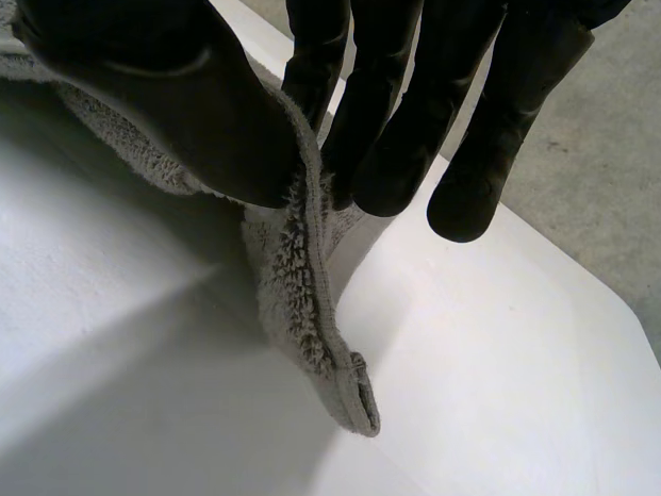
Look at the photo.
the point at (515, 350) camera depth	294 mm
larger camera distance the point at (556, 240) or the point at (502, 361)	the point at (556, 240)
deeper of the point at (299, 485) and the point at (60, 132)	the point at (60, 132)
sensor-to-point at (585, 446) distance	254 mm
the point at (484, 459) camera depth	197 mm
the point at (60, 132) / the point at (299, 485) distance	181 mm
